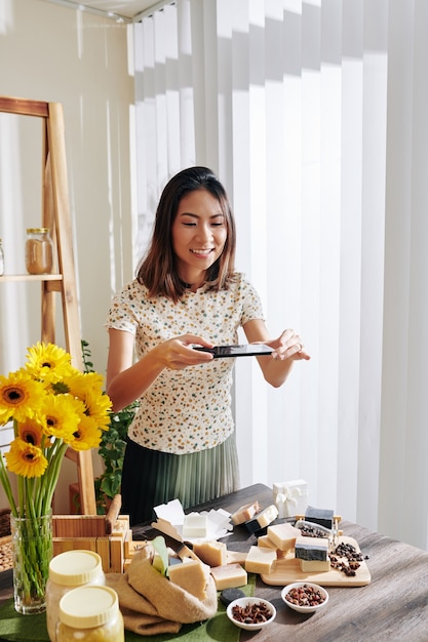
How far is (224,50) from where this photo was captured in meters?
2.56

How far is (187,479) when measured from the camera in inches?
70.6

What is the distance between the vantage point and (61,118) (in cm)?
242

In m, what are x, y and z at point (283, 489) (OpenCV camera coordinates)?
(0.17, 0.42, 1.49)

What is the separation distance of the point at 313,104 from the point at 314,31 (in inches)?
9.8

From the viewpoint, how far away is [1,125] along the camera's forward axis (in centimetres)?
287

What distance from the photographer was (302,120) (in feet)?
7.29

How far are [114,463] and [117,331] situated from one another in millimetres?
1420

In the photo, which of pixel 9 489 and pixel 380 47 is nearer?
pixel 9 489

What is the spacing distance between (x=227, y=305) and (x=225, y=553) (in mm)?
823

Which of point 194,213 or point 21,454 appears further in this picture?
point 194,213

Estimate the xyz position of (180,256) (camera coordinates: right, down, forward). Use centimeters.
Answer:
(-10, -19, 181)

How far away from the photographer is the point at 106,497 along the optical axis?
120 inches

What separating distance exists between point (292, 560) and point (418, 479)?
81 centimetres

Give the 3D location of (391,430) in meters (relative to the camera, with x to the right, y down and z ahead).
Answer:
(0.59, 0.36, 1.98)

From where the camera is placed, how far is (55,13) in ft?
9.81

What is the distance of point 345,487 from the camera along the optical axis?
2.18 meters

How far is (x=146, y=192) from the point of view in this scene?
3.25 meters

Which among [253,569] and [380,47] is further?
[380,47]

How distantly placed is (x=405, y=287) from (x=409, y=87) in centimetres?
62

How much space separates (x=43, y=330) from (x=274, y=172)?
1.23 m

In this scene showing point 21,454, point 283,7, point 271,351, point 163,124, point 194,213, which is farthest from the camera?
point 163,124

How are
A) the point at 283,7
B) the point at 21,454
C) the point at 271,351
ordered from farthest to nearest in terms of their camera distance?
the point at 283,7, the point at 271,351, the point at 21,454
